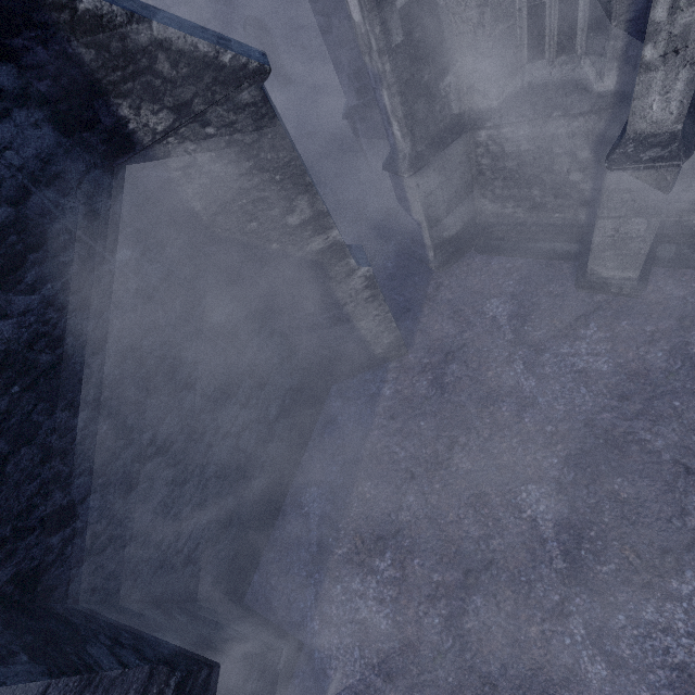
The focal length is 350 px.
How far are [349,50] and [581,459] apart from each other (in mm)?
8517

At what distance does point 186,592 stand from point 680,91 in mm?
7879

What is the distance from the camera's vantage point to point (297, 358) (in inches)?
233

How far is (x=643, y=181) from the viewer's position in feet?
13.5

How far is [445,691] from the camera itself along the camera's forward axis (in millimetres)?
3945

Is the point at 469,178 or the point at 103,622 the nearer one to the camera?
the point at 103,622

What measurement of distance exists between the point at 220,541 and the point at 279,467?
4.38 ft

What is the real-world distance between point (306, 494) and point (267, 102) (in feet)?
17.9

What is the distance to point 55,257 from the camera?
302 cm

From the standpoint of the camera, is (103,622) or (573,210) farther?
(573,210)

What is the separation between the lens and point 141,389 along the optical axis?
147 inches

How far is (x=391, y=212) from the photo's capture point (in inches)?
354

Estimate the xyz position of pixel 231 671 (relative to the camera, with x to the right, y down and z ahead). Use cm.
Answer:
(-119, 333, 357)

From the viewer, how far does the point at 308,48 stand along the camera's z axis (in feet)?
33.5

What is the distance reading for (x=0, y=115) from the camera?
2.65 meters

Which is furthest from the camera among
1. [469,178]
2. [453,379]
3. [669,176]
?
[469,178]

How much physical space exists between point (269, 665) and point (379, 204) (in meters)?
9.19

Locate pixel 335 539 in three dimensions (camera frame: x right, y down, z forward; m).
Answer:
(-0.19, 2.94, 5.33)

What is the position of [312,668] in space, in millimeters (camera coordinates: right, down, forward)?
(-463, 4210, 4559)

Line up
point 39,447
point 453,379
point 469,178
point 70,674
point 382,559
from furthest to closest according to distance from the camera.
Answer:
point 469,178 → point 453,379 → point 382,559 → point 39,447 → point 70,674

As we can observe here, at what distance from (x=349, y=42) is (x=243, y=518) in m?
9.00

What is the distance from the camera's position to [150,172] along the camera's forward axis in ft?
11.5

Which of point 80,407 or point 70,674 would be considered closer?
point 70,674
